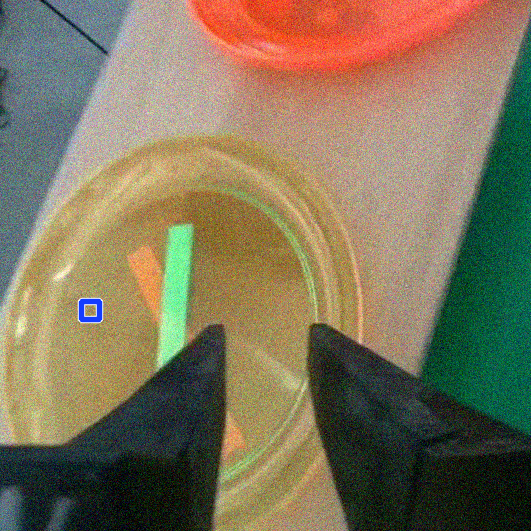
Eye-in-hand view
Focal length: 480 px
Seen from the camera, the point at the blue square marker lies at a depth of twenty centimetres.
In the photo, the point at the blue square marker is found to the left of the gripper.
